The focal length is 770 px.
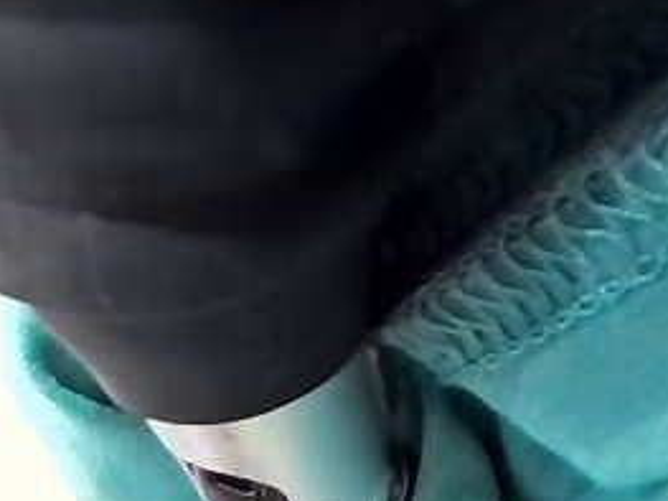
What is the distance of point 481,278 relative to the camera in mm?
70

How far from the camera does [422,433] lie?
0.088 meters

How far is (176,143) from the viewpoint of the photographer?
2.22 inches

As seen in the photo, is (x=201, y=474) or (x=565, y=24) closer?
(x=565, y=24)

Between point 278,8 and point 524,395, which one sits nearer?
point 278,8

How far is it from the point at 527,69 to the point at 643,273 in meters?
0.020

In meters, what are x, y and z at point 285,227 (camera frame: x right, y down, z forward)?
(-0.004, -0.002, 0.065)

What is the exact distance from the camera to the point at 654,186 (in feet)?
0.191

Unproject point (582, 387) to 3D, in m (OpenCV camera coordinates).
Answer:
(0.024, 0.013, 0.071)

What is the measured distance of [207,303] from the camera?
0.067 meters

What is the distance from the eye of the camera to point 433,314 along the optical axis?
0.245ft

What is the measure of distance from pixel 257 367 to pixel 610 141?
1.45 inches

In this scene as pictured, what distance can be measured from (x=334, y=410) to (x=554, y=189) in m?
0.032

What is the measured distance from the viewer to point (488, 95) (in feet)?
0.218

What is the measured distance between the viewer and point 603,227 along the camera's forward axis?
0.202ft

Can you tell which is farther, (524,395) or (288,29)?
(524,395)

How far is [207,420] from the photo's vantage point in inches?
2.95

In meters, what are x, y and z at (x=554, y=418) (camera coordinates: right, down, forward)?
(0.022, 0.017, 0.075)

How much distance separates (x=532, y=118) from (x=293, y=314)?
0.088 feet

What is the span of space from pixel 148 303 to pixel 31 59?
0.069ft

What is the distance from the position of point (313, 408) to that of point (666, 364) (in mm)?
35
